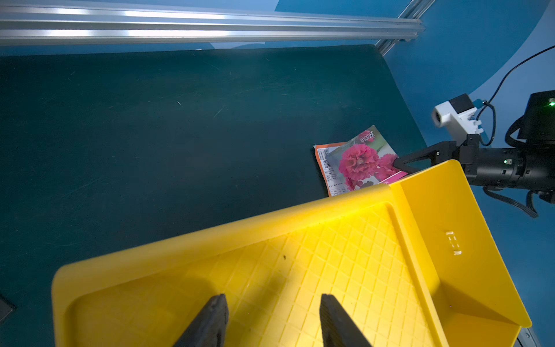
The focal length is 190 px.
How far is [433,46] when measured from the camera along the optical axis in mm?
492

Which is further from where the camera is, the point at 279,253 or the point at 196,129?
the point at 196,129

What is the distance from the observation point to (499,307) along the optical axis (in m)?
0.24

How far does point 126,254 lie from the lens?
8.7 centimetres

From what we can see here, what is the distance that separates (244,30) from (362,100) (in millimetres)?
317

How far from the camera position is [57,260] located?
0.781 feet

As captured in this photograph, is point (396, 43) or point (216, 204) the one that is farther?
point (396, 43)

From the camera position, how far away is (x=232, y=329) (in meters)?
0.10

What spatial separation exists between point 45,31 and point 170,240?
33.7cm

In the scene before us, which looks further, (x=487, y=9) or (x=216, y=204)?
(x=487, y=9)

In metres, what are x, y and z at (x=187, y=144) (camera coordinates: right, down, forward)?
(-0.143, -0.060, 0.321)

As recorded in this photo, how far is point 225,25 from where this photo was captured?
318 mm

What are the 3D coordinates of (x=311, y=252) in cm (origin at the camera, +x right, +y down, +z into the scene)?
(2.4, 4.1, 12.2)

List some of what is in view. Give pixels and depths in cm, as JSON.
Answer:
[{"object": "orange seed bag", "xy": [322, 150], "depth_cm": 40.8}, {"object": "drawer wall", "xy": [435, 210], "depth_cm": 26.1}]

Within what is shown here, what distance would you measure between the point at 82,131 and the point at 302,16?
1.353 feet

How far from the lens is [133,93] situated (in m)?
0.31

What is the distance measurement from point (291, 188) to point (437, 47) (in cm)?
51.4

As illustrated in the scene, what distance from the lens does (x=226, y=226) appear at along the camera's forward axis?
0.11m
